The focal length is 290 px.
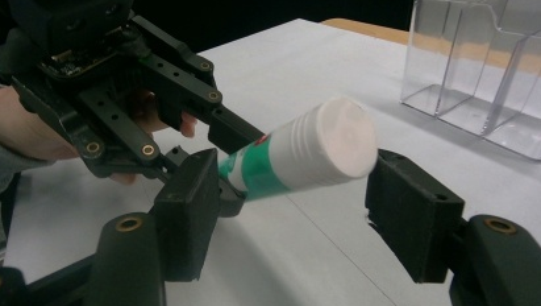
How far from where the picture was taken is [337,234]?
187 mm

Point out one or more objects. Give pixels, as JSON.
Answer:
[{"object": "white cap", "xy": [332, 145]}]

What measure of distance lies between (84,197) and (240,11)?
0.925 metres

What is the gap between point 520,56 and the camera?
190 millimetres

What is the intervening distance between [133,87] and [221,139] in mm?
62

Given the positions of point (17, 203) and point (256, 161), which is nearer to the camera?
point (256, 161)

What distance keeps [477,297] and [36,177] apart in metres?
0.352

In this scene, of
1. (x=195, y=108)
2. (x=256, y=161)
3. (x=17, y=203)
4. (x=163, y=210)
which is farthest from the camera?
(x=17, y=203)

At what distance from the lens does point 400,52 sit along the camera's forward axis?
1.293 feet

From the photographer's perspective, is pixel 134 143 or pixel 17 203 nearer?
pixel 134 143

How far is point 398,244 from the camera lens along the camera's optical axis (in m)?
0.083

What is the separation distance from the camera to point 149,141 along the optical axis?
0.415ft

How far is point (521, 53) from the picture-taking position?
0.618 feet

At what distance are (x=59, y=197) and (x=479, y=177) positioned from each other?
345mm

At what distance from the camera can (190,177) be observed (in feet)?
0.255

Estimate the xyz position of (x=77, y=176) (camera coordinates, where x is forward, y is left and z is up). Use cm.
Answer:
(27.4, 18.7, -2.2)

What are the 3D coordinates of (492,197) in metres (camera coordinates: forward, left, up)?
(0.192, -0.149, -0.030)

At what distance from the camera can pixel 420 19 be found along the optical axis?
23.8 centimetres
